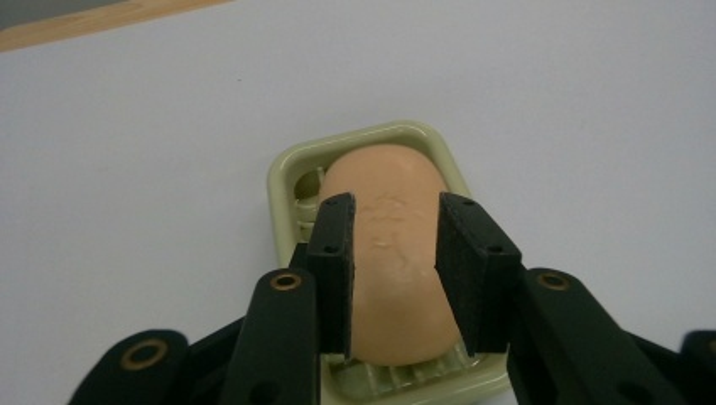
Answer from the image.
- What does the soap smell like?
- I can't tell what the soap smells like from a photo.
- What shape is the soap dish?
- Rectangular with rounded corners
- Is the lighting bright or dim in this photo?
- Fairly dim and soft
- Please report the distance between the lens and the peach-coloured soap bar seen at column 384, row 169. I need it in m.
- About 0.159m.
